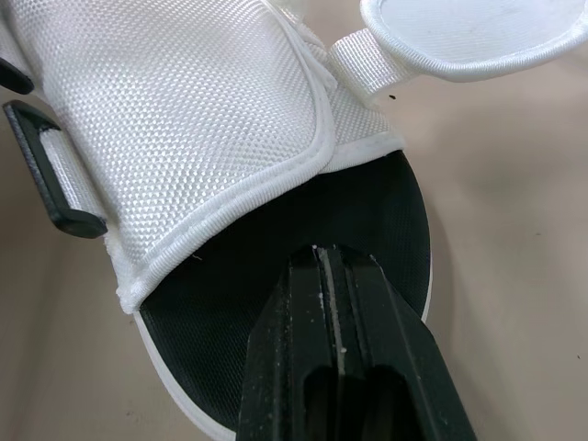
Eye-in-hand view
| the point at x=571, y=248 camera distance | 12 centimeters |
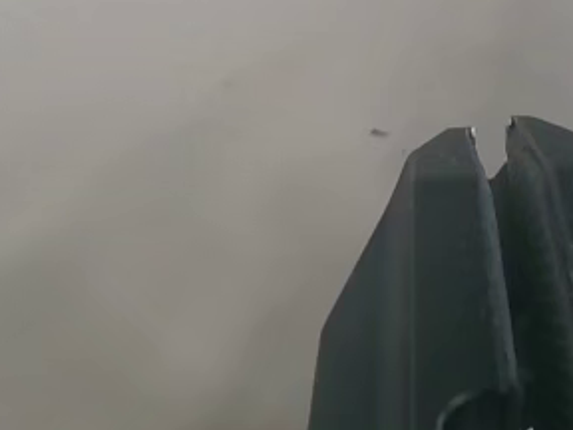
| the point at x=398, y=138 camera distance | 27 centimeters |
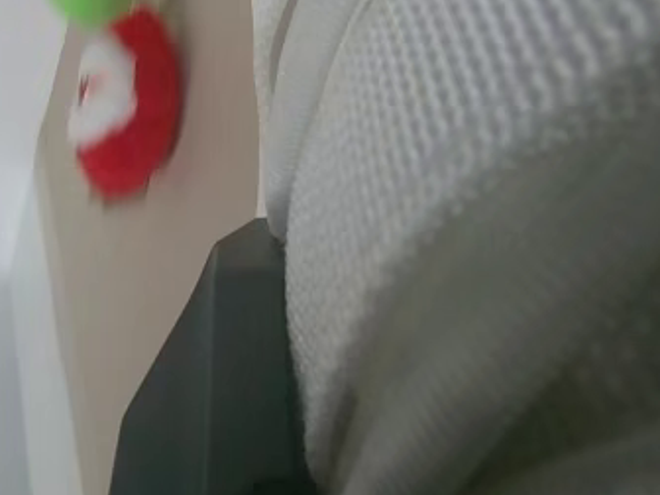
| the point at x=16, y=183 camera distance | 66 centimeters |
